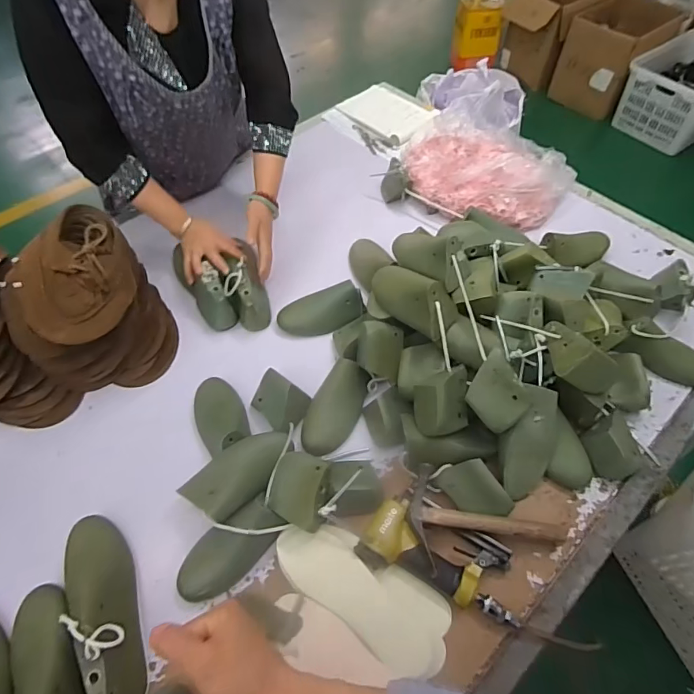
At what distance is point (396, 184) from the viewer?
3.465 ft

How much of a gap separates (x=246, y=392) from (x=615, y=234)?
0.901 metres

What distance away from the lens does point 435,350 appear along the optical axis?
0.776 metres

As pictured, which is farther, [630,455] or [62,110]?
[62,110]

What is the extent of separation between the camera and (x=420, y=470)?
715mm

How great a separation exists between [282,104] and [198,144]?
7.78 inches

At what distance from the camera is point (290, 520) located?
2.136 feet

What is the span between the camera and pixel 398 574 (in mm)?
646

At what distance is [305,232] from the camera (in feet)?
3.779

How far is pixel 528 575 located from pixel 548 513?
4.16 inches

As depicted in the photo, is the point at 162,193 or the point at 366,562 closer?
the point at 366,562

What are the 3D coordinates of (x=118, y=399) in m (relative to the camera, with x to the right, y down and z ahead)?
(-0.414, 0.094, 0.827)

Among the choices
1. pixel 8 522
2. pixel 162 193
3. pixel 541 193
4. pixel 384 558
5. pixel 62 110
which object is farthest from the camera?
pixel 541 193

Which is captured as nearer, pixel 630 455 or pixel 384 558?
pixel 384 558

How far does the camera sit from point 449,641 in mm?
612

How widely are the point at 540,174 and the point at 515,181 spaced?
0.054 m

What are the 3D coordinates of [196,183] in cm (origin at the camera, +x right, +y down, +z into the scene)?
(-35.6, -38.7, 107.8)

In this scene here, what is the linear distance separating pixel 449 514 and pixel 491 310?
34.1 centimetres

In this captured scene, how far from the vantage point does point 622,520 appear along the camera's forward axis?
699 mm

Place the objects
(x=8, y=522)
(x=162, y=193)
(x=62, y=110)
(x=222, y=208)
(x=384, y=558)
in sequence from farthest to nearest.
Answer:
1. (x=222, y=208)
2. (x=162, y=193)
3. (x=62, y=110)
4. (x=8, y=522)
5. (x=384, y=558)

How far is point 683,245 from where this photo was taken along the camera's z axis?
1012mm

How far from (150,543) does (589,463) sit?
70.8cm

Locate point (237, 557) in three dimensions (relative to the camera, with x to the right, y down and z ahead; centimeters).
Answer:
(-15.3, 29.5, 63.9)
